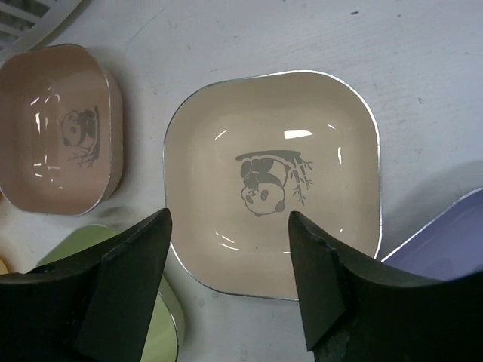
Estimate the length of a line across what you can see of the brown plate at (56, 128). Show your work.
Real size: about 14.4 cm
Opposite edges: (61, 44), (61, 214)
Apparent size = 214 - 44 = 170 px
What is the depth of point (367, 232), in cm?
19.4
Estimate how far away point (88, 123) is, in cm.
27.8
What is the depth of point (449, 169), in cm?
18.2
